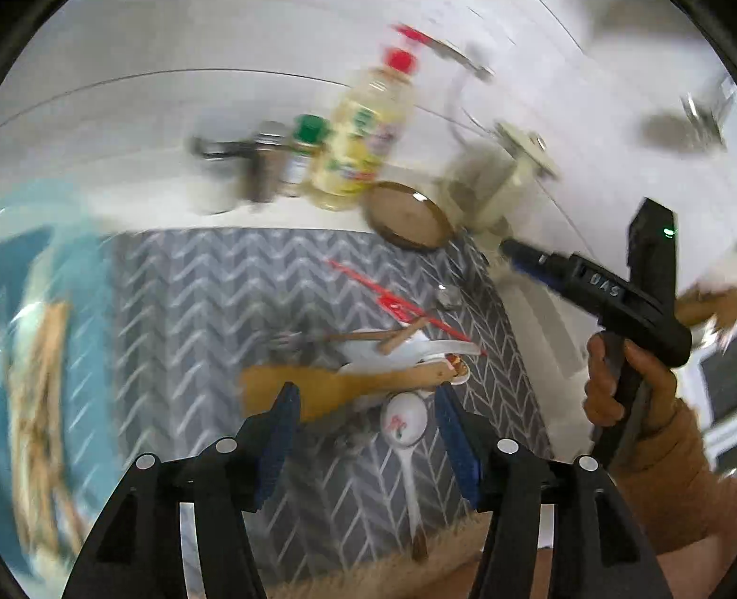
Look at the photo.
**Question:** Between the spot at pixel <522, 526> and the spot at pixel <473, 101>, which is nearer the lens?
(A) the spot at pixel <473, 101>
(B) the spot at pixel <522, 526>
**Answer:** B

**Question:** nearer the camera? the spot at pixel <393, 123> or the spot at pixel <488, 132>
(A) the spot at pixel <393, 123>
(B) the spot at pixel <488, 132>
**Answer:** A

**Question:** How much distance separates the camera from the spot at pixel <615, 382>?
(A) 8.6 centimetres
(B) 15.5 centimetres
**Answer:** B

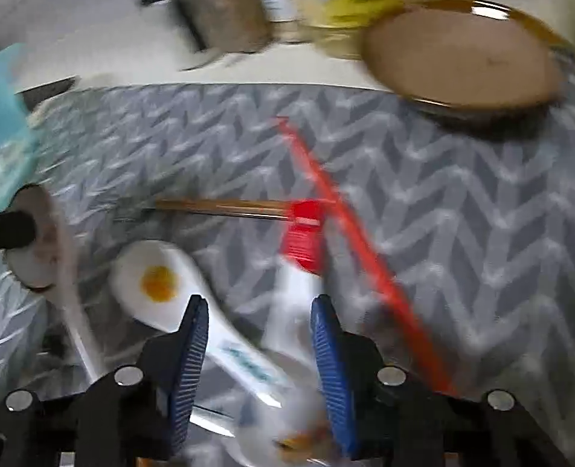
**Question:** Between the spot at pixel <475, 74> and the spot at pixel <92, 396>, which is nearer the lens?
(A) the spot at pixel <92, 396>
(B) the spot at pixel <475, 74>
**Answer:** A

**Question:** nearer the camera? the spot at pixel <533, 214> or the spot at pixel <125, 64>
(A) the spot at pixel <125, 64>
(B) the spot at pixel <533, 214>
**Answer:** B

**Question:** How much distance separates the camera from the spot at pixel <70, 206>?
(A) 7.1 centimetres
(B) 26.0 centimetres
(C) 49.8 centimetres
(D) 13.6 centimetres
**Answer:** B

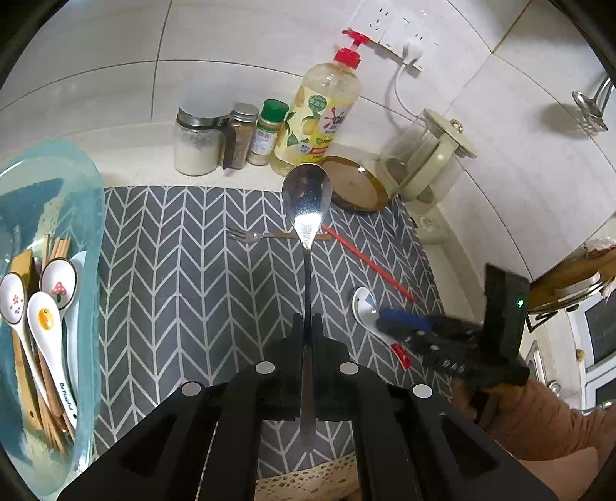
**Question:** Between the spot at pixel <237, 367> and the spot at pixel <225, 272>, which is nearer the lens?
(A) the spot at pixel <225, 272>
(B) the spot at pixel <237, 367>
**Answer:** B

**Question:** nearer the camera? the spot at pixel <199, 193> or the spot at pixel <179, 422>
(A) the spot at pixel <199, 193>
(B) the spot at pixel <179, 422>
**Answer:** B

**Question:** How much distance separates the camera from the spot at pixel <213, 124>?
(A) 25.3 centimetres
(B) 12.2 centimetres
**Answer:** A

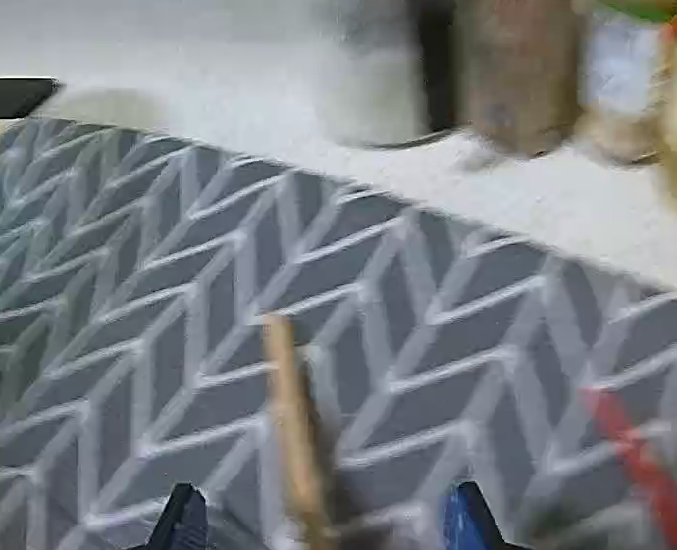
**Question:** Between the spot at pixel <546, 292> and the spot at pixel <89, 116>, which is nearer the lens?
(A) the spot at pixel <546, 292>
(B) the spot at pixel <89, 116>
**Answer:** A

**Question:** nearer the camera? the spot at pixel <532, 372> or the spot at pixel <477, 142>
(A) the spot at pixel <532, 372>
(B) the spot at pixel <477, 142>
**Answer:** A

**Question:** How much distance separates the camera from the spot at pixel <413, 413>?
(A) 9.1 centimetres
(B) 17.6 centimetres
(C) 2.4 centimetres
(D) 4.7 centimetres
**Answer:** B

